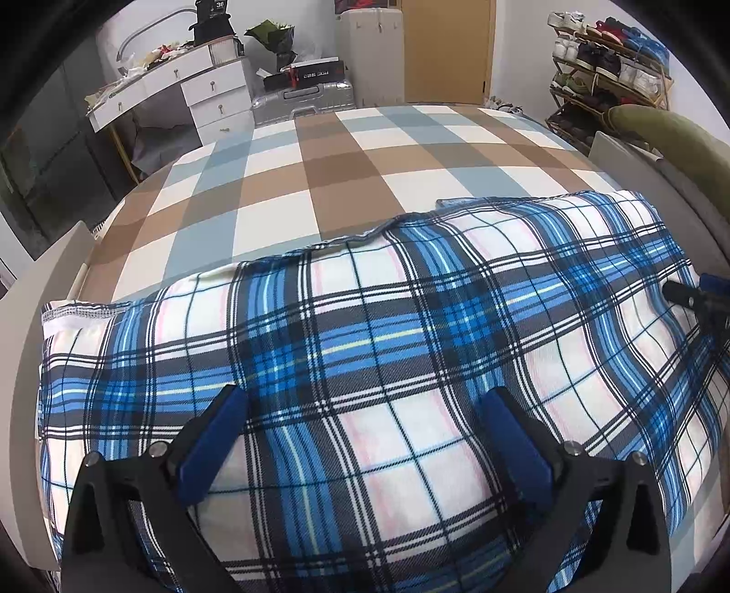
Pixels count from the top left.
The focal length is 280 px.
From the camera's viewpoint, the farther of pixel (504,294) and pixel (421,227) is pixel (421,227).
In terms of distance to the camera, between pixel (195,271) and pixel (318,524) the larger belongs to pixel (195,271).
Relative to the camera, pixel (400,380) sits at a depth of 10.5 centimeters.
In camera coordinates, pixel (299,401) has a depth of 10.3 centimeters.
The camera sees pixel (293,80) at a depth of 87.9 centimeters.
